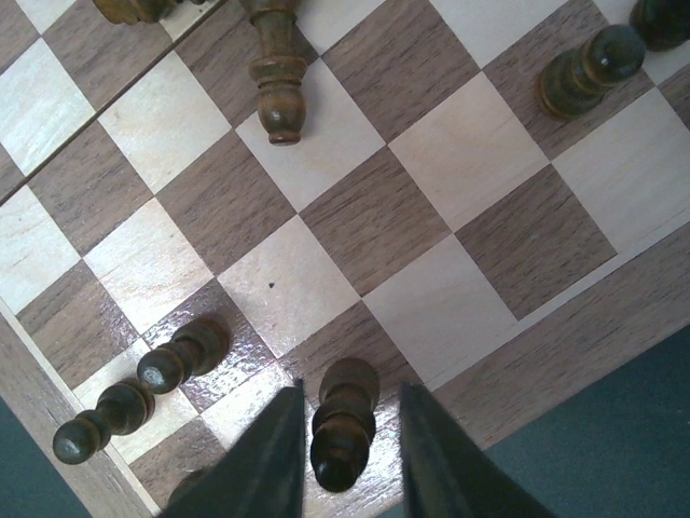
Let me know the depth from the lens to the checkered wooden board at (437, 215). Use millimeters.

It's 113 mm away.

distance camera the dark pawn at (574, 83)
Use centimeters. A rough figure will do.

I'd say 9 cm.

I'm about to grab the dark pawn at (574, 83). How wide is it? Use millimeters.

It measures about 11 mm.

